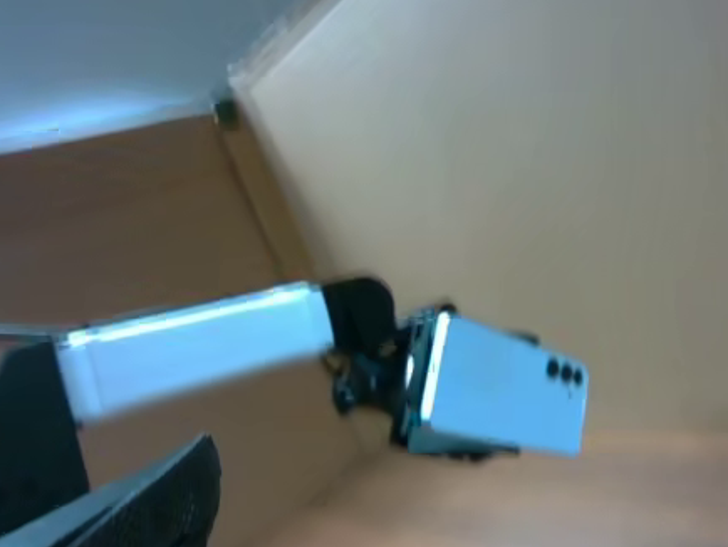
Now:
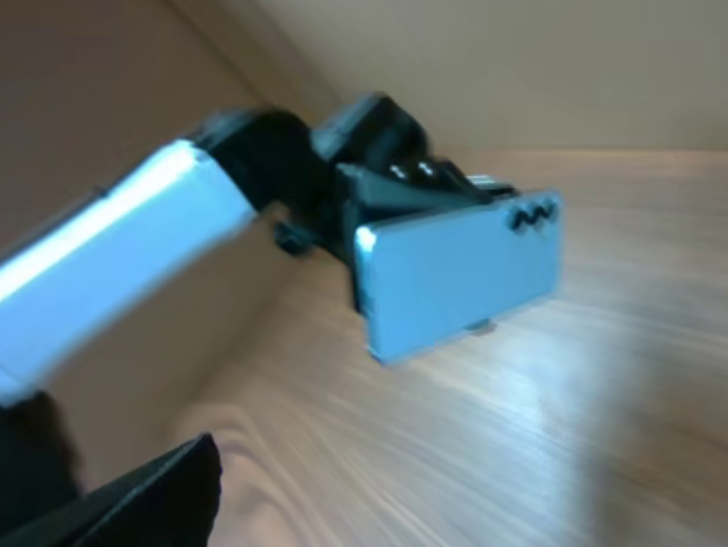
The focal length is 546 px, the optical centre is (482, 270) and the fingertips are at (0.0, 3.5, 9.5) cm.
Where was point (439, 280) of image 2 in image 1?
[485, 378]
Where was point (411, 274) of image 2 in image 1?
[470, 364]
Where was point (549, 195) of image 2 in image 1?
[579, 364]
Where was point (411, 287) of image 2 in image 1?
[464, 372]
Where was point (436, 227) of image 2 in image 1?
[494, 336]
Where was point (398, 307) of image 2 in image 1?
[451, 382]
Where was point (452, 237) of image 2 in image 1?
[500, 350]
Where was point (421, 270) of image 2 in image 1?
[474, 363]
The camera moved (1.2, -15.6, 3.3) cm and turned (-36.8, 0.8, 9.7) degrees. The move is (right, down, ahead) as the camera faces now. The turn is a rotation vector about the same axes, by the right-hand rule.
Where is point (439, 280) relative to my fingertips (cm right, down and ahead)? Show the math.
In image 1: (485, 378)
Lens distortion: small
With the camera's turn undone = (485, 378) rotated by (36.8, -0.8, -9.7) degrees = (464, 9)
Shift in y = 9 − 280 = -271 px
Pixels from centre = 9 − 270 = -261 px
Depth = (focal length × move down − pixels from centre × move ahead) / shift = (546 × (-15.6) − (-261) × 3.3) / (-271) = (-8517.6 − (-861.3)) / (-271) = -7656.3 / (-271) = 28.3 cm
Right of the camera = (x − centre x) × depth / focal length = (439 − 482) × 28.3 / 546 = -2.2 cm
Down from the camera = (y − centre y) × depth / focal length = (280 − 270) × 28.3 / 546 = 0.5 cm
Offset = (right, down, depth) − fingertips = (-2.2, 0.5, 28.3) − (0.0, 3.5, 9.5) = (-2.2, -3.0, 18.8) cm
Between the fingers? no
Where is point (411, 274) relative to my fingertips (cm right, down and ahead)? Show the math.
In image 1: (470, 364)
Lens distortion: small
With the camera's turn undone = (470, 364) rotated by (36.8, -0.8, -9.7) degrees = (445, -5)
Shift in y = -5 − 274 = -279 px
Pixels from centre = -5 − 270 = -275 px
Depth = (focal length × move down − pixels from centre × move ahead) / shift = (546 × (-15.6) − (-275) × 3.3) / (-279) = (-8517.6 − (-907.5)) / (-279) = -7610.1 / (-279) = 27.3 cm
Right of the camera = (x − centre x) × depth / focal length = (411 − 482) × 27.3 / 546 = -3.5 cm
Down from the camera = (y − centre y) × depth / focal length = (274 − 270) × 27.3 / 546 = 0.2 cm
Offset = (right, down, depth) − fingertips = (-3.5, 0.2, 27.3) − (0.0, 3.5, 9.5) = (-3.5, -3.3, 17.8) cm
Between the fingers? no
